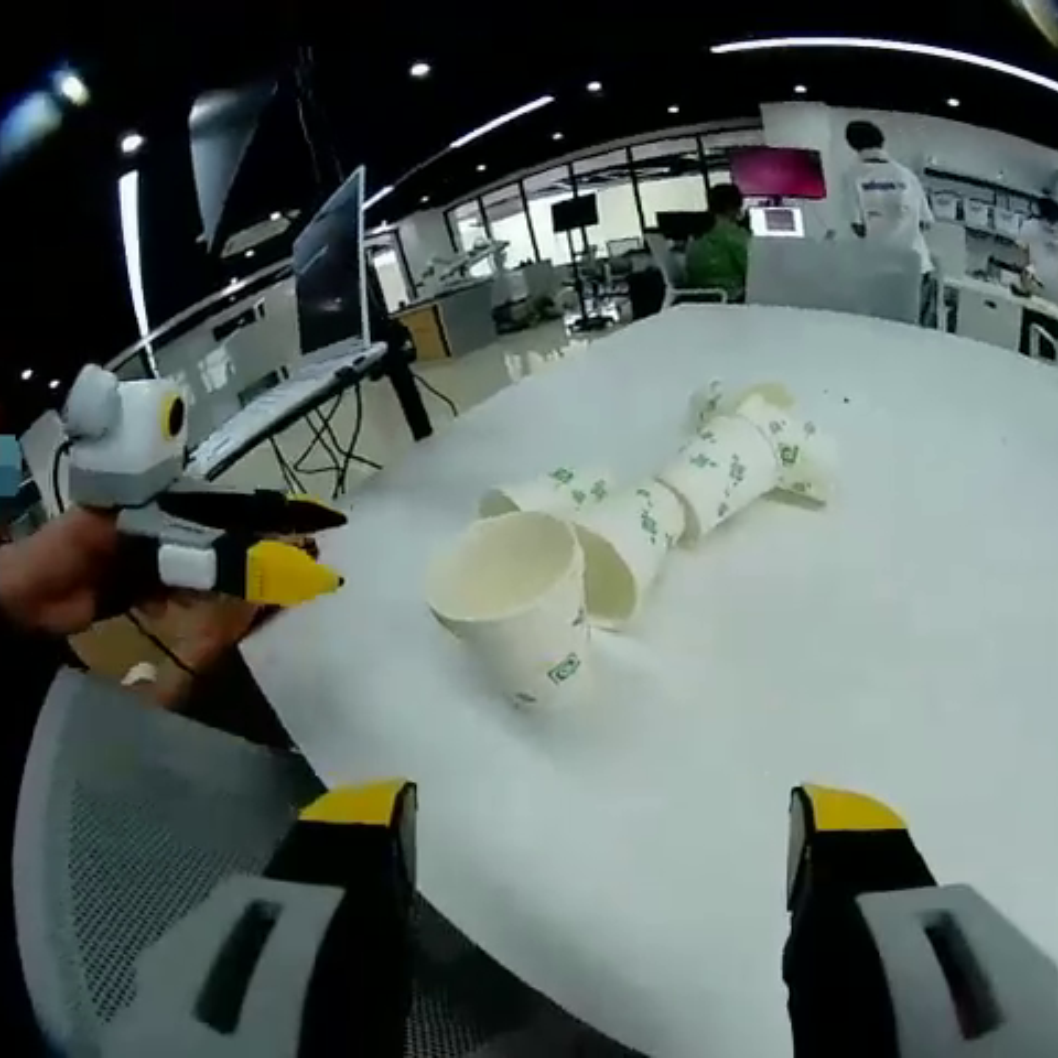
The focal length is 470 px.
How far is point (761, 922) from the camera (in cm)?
14.3
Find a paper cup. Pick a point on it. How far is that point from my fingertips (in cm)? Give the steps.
Where the fingertips would meet: at (638, 756), depth ≈ 12.8 cm
Paper cup: at (505, 589), depth ≈ 23.0 cm
Ahead = object depth − fingertip depth = 23.0 − 12.8 = 10.2 cm
Right of the fingertips ≈ -5.8 cm
Down from the fingertips ≈ -4.4 cm
Total distance = √(ahead² + right² + down²) = √(10.2² + (-5.8)² + (-4.4)²) = 12.5 cm
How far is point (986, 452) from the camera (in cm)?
35.7
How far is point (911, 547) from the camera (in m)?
0.28
